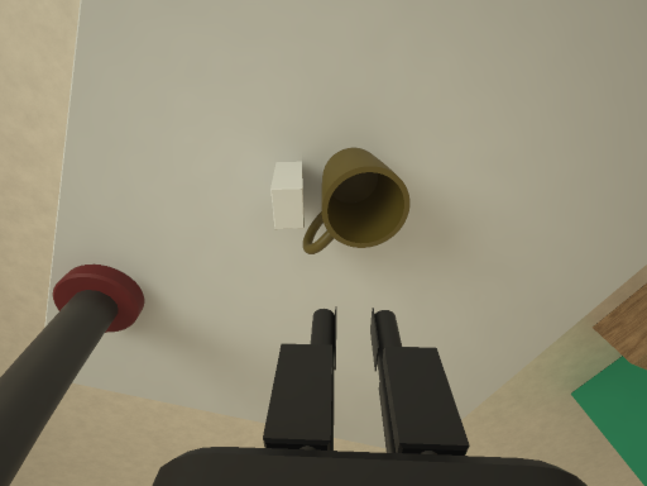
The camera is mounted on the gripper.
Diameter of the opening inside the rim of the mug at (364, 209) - 6.3 cm
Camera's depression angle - 59 degrees
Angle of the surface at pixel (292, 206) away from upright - 90 degrees
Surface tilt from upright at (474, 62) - 90 degrees
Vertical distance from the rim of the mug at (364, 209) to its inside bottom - 7.4 cm
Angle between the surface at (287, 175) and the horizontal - 90 degrees
